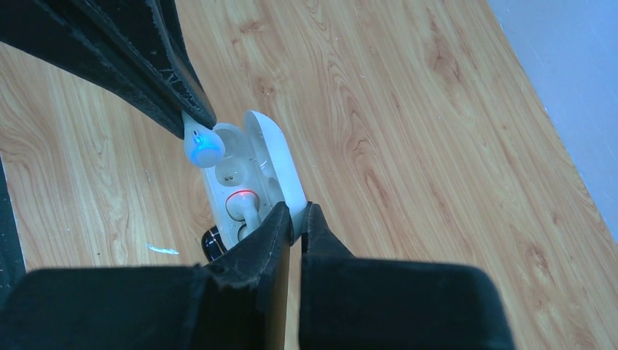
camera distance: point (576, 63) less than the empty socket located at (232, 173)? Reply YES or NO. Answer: NO
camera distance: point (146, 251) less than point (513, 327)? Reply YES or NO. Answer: YES
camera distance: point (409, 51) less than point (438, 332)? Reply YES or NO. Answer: NO
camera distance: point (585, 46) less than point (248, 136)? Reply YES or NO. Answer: NO
